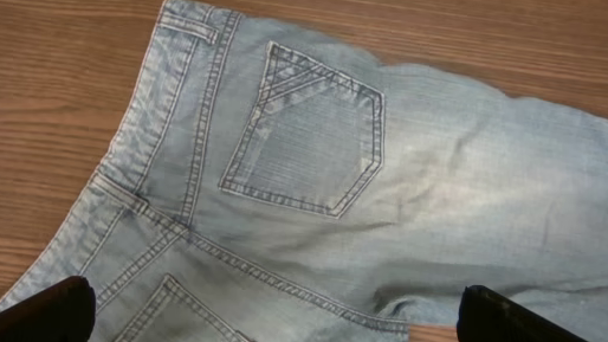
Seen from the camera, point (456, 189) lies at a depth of 0.36 m.
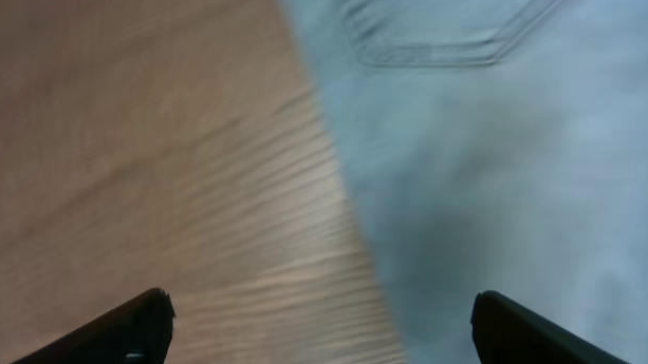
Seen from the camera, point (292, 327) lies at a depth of 0.26 m.
